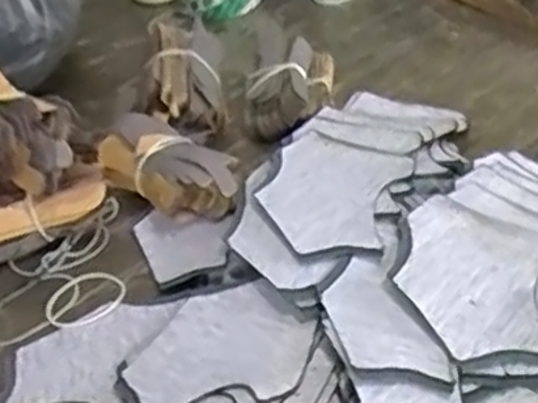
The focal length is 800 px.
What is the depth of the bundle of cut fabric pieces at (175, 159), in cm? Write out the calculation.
Endpoints: (103, 138), (235, 204)
Actual size ≈ 10.8 cm
Size in the image = sqrt((235 - 103)^2 + (204 - 138)^2) = 148 px
Depth = focal length * actual size / size in the image = 800 * 10.8 / 148 = 58.4 cm
